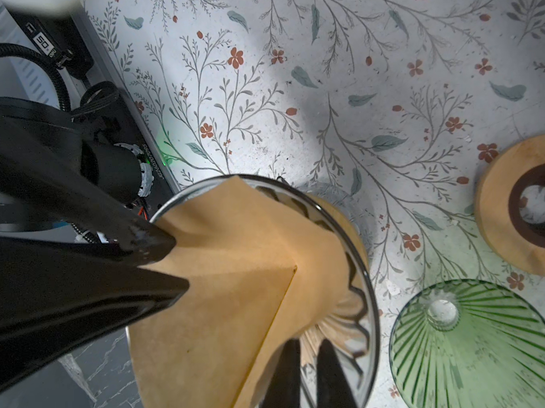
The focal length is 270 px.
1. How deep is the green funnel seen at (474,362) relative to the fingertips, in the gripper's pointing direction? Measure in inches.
Approx. 3.2 inches.
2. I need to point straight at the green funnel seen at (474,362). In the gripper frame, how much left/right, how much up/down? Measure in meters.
The gripper should go 0.140 meters right and 0.126 meters down.
